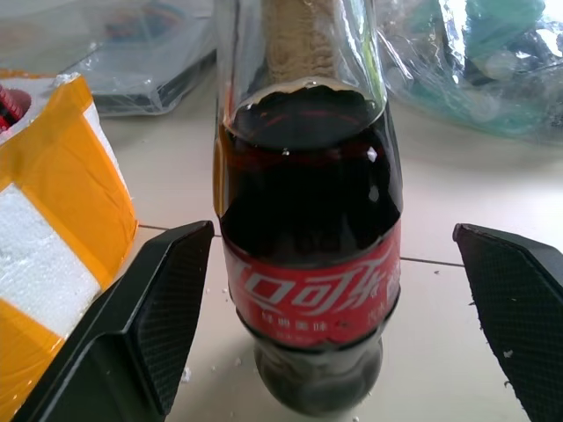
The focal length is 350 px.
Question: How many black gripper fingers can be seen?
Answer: Two black gripper fingers can be seen.

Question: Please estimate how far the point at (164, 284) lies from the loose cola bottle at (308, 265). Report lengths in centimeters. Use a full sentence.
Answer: Measured in 3D, the distance from the point at (164, 284) to the loose cola bottle at (308, 265) is 3.0 centimetres.

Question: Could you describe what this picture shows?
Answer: A clear bottle partly filled with dark liquid and wearing a red label stands on a pale surface between two black gripper fingers, with an orange and white package on the left and clear plastic-wrapped items behind.

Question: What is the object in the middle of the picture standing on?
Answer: It is standing on a pale, off-white tiled surface.

